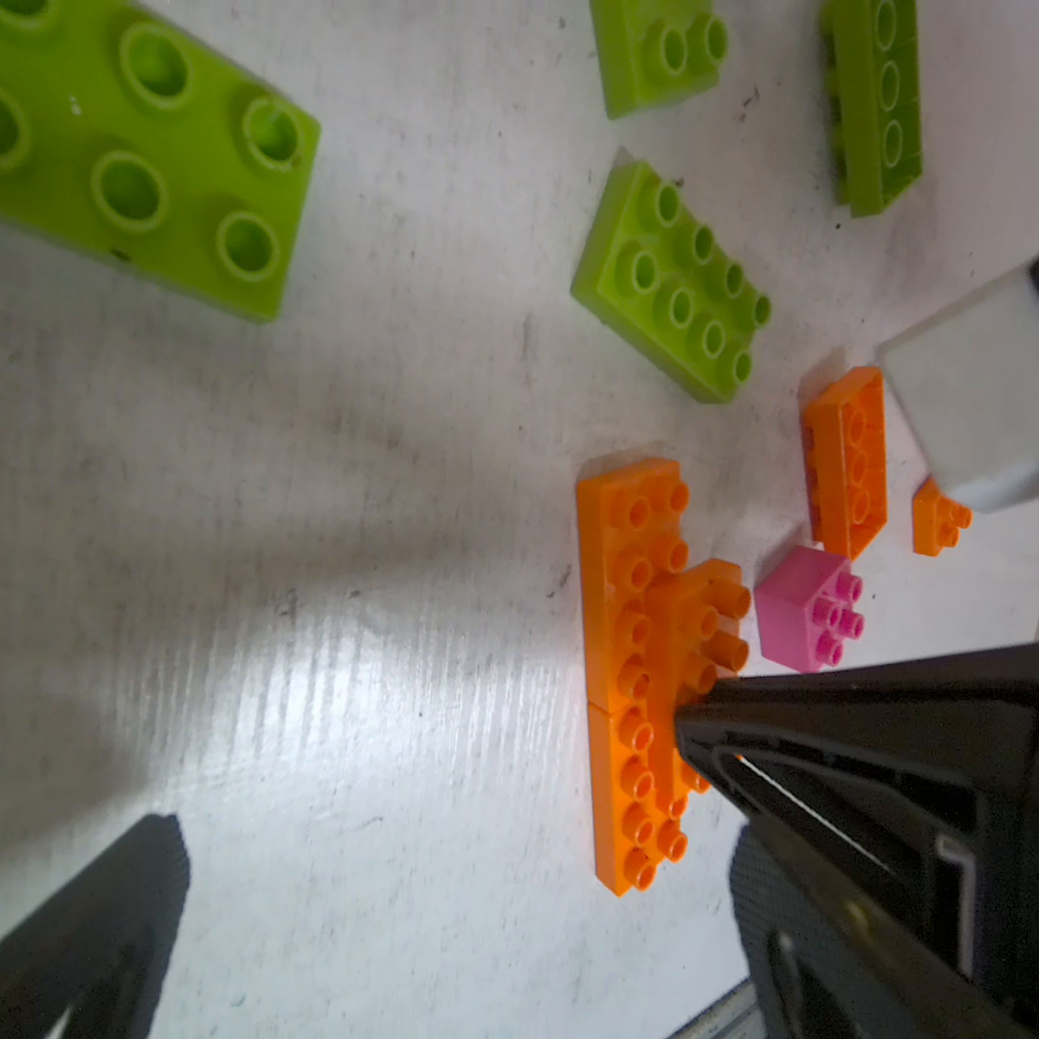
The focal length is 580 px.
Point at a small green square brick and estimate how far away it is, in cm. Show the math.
Location: (667, 290)
Edge pixels: (626, 339), (713, 235)
Size in pixels = sqrt((713 - 626)**2 + (339 - 235)**2) = 136 px
Actual size ~ 3.3 cm
Distance = focal length * actual size / size in pixels = 580 * 3.3 / 136 = 14.1 cm
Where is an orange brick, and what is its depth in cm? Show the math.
Location: (847, 413)
Edge pixels: (841, 378), (847, 557)
Size in pixels = sqrt((847 - 841)**2 + (557 - 378)**2) = 179 px
Actual size ~ 6.3 cm
Distance = focal length * actual size / size in pixels = 580 * 6.3 / 179 = 20.4 cm
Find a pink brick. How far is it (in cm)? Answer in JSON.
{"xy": [806, 596], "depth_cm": 20.1}
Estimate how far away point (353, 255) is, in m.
0.110
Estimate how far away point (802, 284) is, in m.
0.196
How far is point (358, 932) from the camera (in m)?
0.139
